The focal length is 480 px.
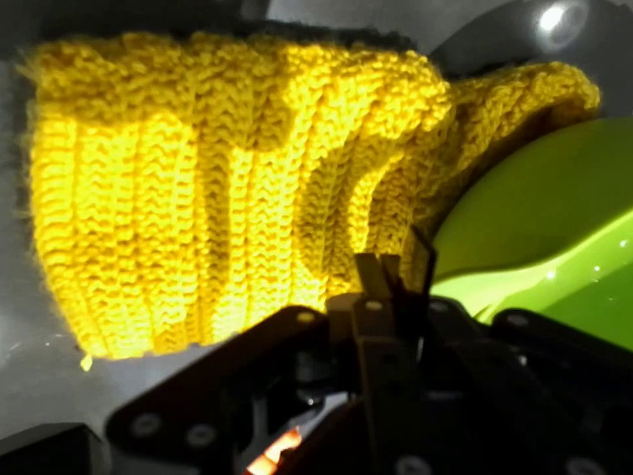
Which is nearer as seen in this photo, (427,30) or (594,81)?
(427,30)

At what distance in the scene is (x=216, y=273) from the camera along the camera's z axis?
0.749ft

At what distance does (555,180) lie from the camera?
0.208 metres

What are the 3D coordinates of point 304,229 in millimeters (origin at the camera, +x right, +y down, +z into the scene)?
(-6, -4, 234)

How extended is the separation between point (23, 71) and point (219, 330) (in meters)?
0.149

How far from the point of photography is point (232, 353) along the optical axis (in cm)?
10.4

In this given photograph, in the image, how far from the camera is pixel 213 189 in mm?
198

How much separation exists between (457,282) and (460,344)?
87mm

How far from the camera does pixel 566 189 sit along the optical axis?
0.202 m

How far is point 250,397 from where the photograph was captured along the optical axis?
0.096 meters

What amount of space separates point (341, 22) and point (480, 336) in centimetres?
14.4

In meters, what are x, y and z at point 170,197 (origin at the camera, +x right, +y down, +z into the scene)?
(-0.059, -0.016, 0.193)

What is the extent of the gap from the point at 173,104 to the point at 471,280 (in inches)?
5.06

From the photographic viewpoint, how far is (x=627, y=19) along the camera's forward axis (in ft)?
0.861

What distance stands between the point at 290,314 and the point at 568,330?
0.068 meters

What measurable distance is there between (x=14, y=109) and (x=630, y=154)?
240mm

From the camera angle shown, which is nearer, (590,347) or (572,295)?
(590,347)

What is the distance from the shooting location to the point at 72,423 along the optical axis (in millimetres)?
307

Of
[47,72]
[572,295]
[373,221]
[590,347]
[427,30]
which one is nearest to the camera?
[590,347]

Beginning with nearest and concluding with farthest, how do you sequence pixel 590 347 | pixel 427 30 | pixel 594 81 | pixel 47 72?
pixel 590 347 < pixel 47 72 < pixel 427 30 < pixel 594 81

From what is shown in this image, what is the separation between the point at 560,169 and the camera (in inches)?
8.30

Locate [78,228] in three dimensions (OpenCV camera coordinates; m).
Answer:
(-0.094, -0.004, 0.187)

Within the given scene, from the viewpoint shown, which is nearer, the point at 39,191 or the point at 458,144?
the point at 39,191
